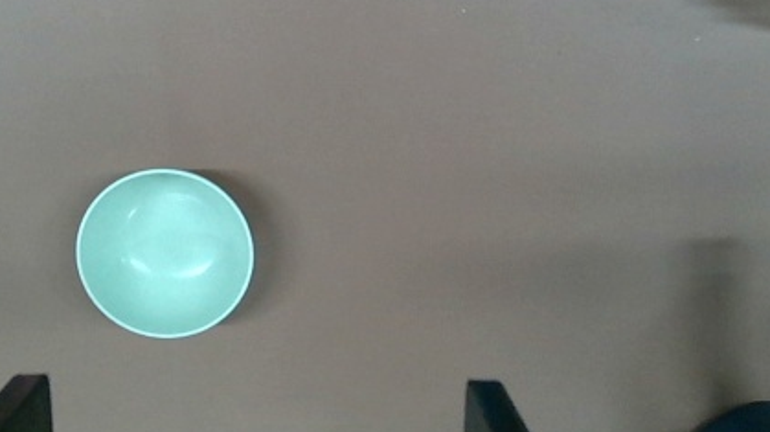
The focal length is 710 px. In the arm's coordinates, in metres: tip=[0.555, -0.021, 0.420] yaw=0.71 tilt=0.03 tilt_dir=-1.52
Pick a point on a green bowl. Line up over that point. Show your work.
Green bowl: at (166, 243)
Spot straight below the gripper: (303, 137)
Gap right in the picture ≈ -0.115 m
Gap up in the picture ≈ -0.087 m
Picture right, in the arm's axes = (cos(yaw), sin(yaw)) = (cos(0.71), sin(0.71)) = (0.758, 0.652)
Picture up, in the arm's axes = (-sin(yaw), cos(yaw)) = (-0.652, 0.758)
Move = gap right × picture right + gap up × picture up = -0.115 × (0.758, 0.652) + (-0.087) × (-0.652, 0.758) = (-0.030, -0.141) m
New position = tip + move = (0.555, -0.021) + (-0.030, -0.141) = (0.525, -0.162) m
Length of the move = √((-0.030)² + (-0.141)²) = 0.144 m
Lined up already (within 0.02 m)? 0.144 ≥ 0.02, so no
